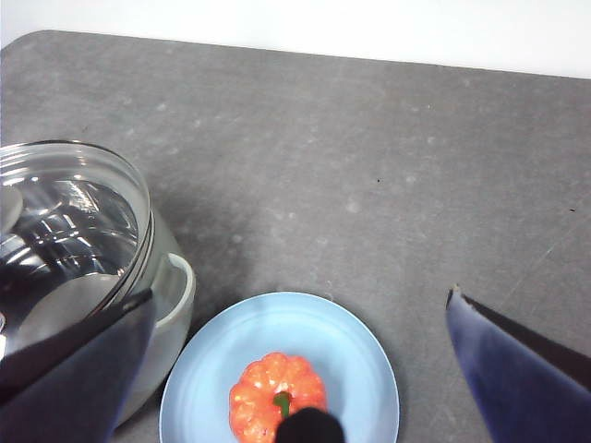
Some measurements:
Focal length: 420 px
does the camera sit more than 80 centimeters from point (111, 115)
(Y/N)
N.
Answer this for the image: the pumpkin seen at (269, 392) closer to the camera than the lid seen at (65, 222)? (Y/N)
Y.
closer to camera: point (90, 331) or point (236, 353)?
Point (90, 331).
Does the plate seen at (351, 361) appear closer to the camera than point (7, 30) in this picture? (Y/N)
Y.
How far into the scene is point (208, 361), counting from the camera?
~39.1 centimeters.
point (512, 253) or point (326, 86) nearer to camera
Point (512, 253).
